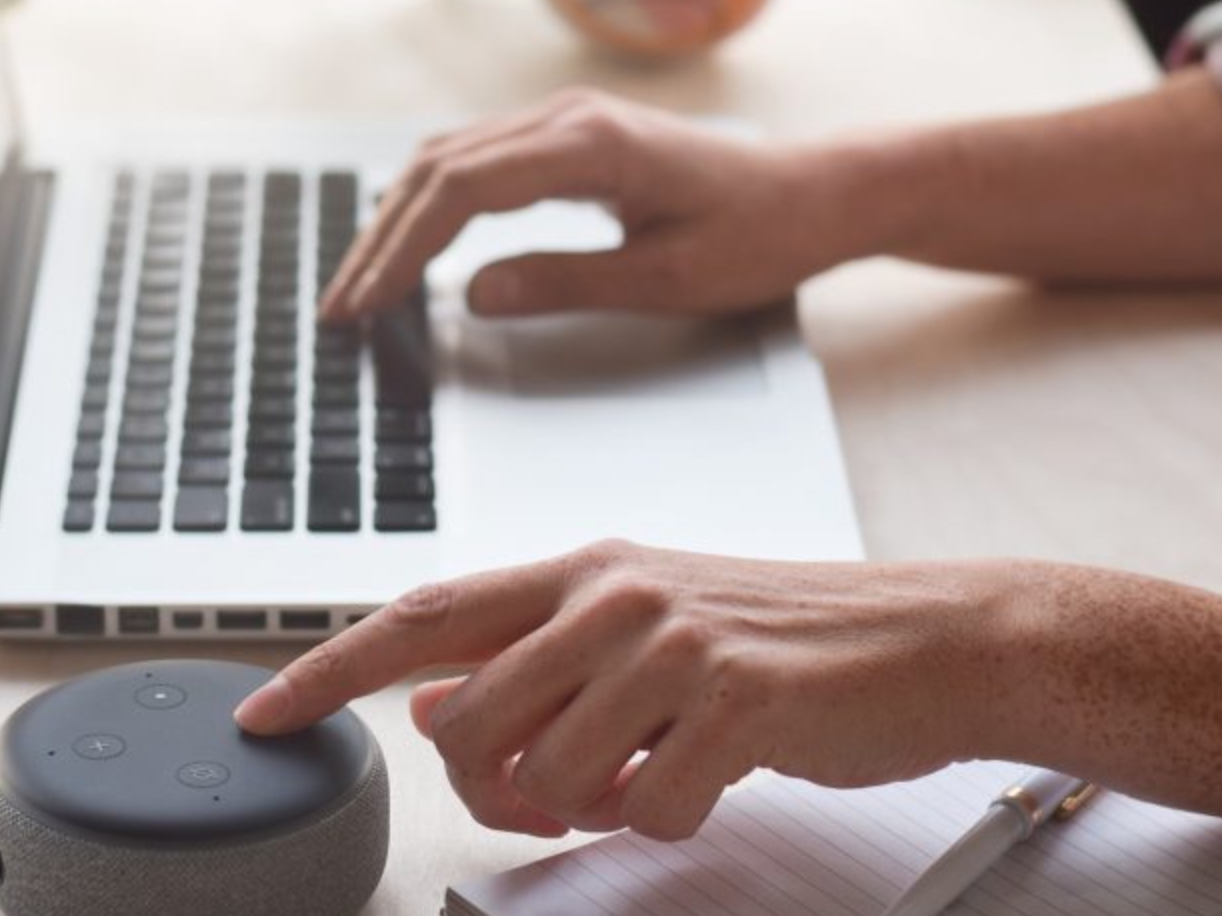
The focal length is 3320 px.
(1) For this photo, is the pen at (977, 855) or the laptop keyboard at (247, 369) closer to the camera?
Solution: the pen
